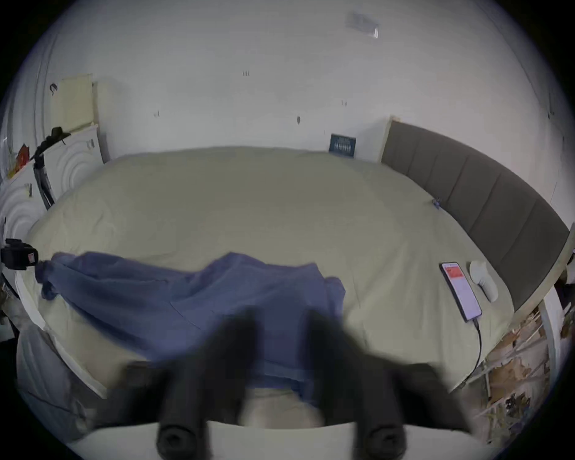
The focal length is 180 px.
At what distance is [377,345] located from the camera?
0.635ft

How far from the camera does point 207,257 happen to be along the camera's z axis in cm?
28.7

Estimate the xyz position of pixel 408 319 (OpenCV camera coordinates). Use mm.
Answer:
(203, 148, 221)

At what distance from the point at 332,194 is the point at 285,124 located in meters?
0.72

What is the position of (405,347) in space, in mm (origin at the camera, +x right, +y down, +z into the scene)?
(180, 177, 186)

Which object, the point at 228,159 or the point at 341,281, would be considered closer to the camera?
the point at 341,281

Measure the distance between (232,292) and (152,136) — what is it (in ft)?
4.39

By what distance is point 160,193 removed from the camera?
1.461 ft

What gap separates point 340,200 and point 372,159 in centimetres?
86.8

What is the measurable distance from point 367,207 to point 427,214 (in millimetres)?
243

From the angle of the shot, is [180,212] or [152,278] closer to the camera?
[152,278]

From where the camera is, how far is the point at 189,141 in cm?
96.2

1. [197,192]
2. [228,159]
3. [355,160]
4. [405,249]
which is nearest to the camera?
[405,249]

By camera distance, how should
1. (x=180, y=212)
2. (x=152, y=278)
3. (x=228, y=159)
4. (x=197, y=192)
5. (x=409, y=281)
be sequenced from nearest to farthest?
(x=152, y=278) → (x=409, y=281) → (x=180, y=212) → (x=197, y=192) → (x=228, y=159)

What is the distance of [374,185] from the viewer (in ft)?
1.99

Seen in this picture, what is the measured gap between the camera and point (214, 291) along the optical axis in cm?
23.2

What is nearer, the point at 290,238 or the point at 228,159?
the point at 290,238

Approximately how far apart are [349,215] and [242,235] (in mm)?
269

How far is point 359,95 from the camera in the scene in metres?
0.83

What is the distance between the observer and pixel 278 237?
346 millimetres

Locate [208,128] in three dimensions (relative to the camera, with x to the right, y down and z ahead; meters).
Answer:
(-0.500, -0.653, 0.928)

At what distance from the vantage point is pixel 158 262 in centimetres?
25.8

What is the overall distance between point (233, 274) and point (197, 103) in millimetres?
1132
